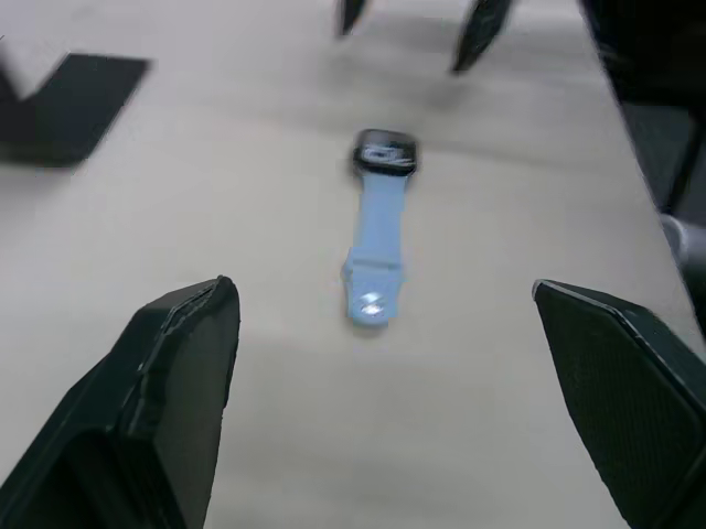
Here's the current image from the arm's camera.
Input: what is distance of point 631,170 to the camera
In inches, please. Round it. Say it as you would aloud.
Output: ten inches
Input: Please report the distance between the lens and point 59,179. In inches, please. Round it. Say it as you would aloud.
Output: nine inches
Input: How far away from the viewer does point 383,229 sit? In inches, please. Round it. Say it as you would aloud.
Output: eight inches
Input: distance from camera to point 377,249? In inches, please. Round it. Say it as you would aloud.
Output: eight inches
